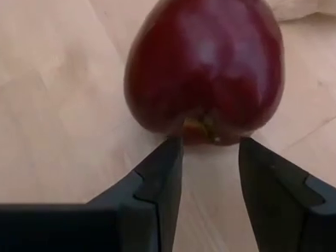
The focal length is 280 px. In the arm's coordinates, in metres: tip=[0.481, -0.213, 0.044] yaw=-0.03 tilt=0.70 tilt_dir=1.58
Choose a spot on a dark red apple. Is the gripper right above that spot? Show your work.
Dark red apple: pixel (204, 55)
Spot straight below the gripper: (210, 161)
Gap right in the picture: about -0.004 m
Gap up in the picture: about 0.029 m
Picture right, in the arm's axes = (cos(yaw), sin(yaw)) = (cos(-0.03), sin(-0.03)) = (1.000, -0.030)
Picture up, in the arm's axes = (-sin(yaw), cos(yaw)) = (0.030, 1.000)
Move = gap right * picture right + gap up * picture up = -0.004 * (1.000, -0.030) + 0.029 * (0.030, 1.000) = (-0.003, 0.029) m
Target = tip + move = (0.481, -0.213) + (-0.003, 0.029) = (0.478, -0.184) m
Length of the move = sqrt((-0.003)^2 + 0.029^2) = 0.029 m
Lined up (within 0.02 m)? 0.029 >= 0.02, so no
